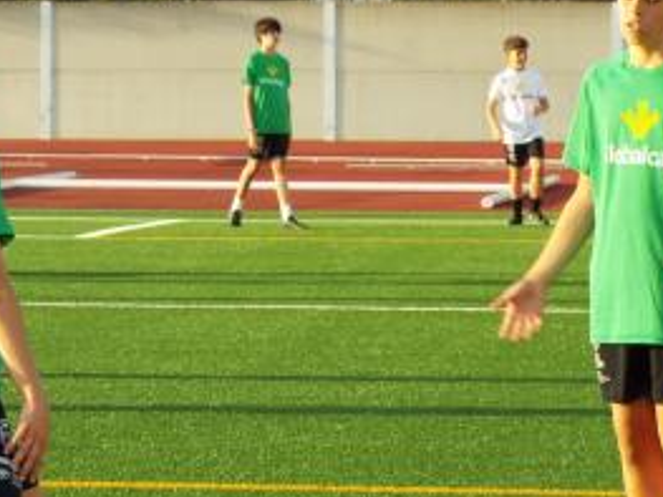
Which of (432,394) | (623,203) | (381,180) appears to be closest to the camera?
(623,203)

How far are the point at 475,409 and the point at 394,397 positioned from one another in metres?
0.57

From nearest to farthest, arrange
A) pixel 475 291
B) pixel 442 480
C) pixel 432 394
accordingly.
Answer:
pixel 442 480, pixel 432 394, pixel 475 291

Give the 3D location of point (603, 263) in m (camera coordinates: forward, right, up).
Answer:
(6.81, 0.80, -0.05)

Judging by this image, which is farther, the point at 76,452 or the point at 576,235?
the point at 76,452

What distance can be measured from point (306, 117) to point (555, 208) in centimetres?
1646

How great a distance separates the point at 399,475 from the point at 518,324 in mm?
3177

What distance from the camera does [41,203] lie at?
2724 centimetres

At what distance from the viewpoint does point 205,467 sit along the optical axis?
9.50m

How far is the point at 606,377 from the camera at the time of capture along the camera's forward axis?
6876 mm

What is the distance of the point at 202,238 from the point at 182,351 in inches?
326

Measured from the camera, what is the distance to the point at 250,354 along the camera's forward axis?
1322cm

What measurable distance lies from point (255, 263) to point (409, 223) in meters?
5.08

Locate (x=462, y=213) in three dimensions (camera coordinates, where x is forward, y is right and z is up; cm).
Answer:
(2566, 145, 39)

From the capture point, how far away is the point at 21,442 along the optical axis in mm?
5284

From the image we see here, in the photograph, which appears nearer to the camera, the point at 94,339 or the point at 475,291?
the point at 94,339

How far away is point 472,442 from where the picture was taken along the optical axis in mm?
10158

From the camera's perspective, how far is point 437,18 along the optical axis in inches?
1688

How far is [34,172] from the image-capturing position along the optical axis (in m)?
33.7

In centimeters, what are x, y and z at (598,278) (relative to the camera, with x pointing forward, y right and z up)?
(685, 79, -9)

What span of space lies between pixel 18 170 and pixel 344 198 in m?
7.62

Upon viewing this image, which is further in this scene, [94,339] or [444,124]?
[444,124]

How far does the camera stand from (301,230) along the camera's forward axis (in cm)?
2267
